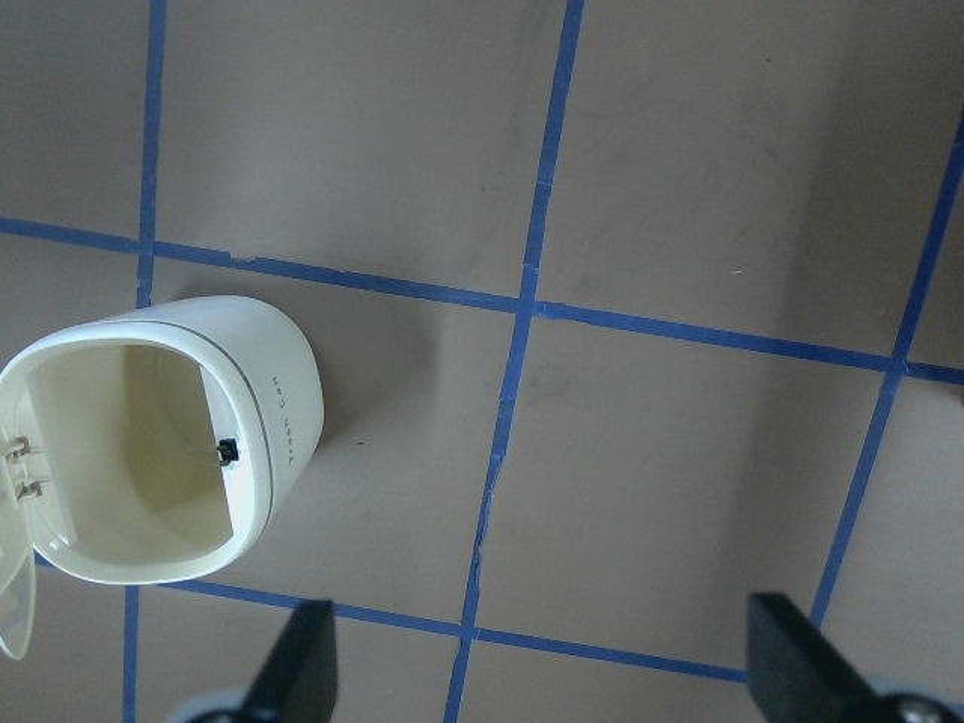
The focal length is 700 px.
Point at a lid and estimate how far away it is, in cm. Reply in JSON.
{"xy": [18, 583], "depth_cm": 31.8}
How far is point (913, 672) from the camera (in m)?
0.49
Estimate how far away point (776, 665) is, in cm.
13.1
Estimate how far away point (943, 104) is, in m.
0.40
